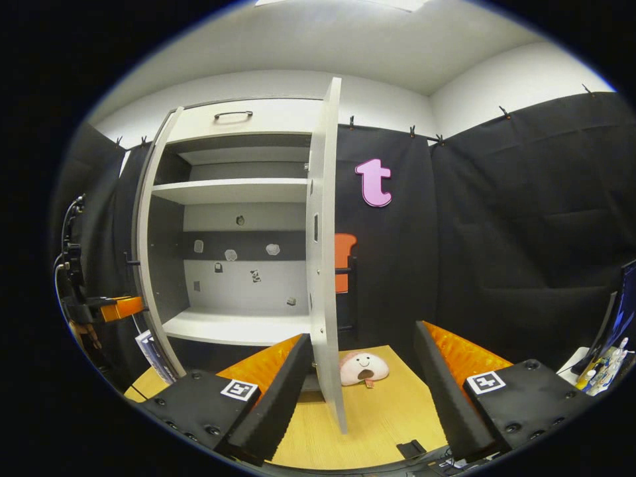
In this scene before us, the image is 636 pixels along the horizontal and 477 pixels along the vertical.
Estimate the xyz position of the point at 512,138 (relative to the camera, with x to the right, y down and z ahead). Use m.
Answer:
(0.271, -0.175, 0.174)

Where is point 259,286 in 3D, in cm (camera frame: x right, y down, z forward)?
(-6.4, 5.7, 21.6)

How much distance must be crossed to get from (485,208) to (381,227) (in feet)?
0.551

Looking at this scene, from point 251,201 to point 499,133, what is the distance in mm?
368

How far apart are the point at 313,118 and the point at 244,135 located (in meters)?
0.055

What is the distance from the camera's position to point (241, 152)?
176 mm

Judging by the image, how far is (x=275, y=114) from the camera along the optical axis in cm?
13.8

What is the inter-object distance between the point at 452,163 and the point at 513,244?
7.63 inches

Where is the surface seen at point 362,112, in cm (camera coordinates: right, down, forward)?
(9.7, -38.1, 45.9)

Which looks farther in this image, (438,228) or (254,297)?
(438,228)

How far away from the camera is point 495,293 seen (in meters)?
0.210

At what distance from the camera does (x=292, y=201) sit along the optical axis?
0.713 feet

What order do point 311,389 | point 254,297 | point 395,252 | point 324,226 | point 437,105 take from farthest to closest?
point 437,105 > point 395,252 > point 254,297 > point 311,389 > point 324,226

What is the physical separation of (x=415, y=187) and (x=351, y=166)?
4.65 inches

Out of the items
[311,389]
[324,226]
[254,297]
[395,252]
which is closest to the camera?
[324,226]

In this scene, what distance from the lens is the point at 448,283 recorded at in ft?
0.968

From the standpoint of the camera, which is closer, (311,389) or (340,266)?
(311,389)

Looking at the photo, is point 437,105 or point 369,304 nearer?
point 369,304

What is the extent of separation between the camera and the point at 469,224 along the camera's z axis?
10.47 inches

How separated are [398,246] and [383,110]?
1.558ft

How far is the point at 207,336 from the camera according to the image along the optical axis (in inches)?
5.45

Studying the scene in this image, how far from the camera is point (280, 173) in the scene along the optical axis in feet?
0.703

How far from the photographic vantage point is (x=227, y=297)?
0.209m
